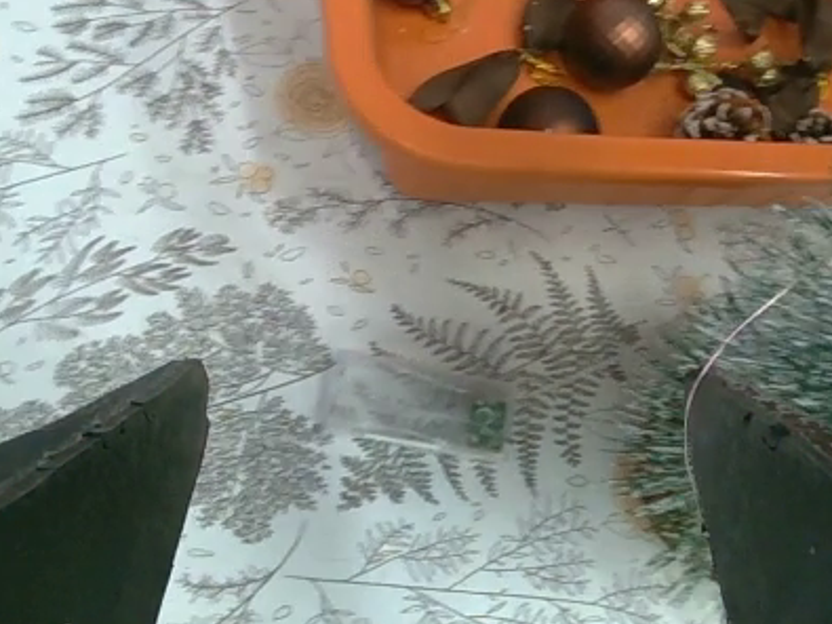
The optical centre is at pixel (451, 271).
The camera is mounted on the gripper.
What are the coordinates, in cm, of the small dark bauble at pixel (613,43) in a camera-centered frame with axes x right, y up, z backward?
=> [7.6, 10.7, -38.4]
